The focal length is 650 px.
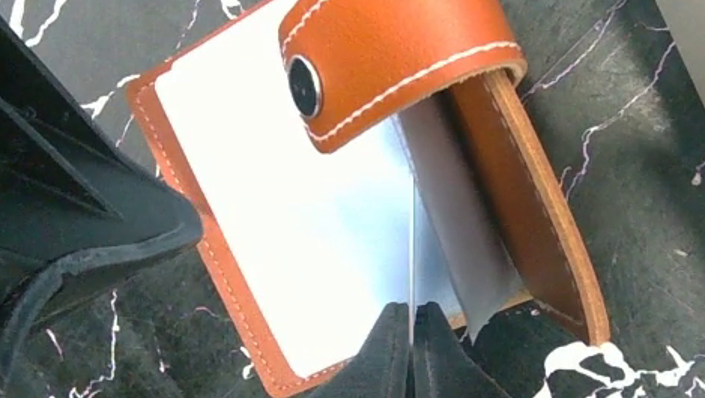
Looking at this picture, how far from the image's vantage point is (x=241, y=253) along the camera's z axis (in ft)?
0.66

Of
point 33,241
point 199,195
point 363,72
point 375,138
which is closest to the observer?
point 363,72

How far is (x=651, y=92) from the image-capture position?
150mm

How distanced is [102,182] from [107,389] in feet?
0.36

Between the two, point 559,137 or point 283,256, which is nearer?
point 559,137

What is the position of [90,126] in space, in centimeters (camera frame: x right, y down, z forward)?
(-5.7, -1.6, 15.2)

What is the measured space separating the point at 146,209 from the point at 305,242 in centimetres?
5.1

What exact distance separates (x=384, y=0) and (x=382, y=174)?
0.09 metres

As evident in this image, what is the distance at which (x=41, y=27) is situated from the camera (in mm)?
227

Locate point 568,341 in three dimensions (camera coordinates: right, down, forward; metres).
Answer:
(0.056, 0.037, 0.161)

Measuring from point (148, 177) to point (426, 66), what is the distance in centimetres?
9.5

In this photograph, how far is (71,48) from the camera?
222 mm

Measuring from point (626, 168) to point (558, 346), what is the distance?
4.8 centimetres

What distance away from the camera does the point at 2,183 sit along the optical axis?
121 mm

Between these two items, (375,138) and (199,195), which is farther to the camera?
(199,195)

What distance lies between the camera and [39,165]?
5.06 inches

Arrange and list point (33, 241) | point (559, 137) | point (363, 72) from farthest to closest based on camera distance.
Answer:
point (559, 137)
point (33, 241)
point (363, 72)

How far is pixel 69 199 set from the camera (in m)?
0.13

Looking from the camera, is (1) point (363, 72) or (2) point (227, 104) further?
(2) point (227, 104)

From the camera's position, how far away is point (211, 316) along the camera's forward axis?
20.7 centimetres

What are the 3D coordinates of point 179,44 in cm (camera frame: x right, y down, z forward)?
(-5.1, -4.6, 20.5)

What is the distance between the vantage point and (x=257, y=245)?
19.8 centimetres
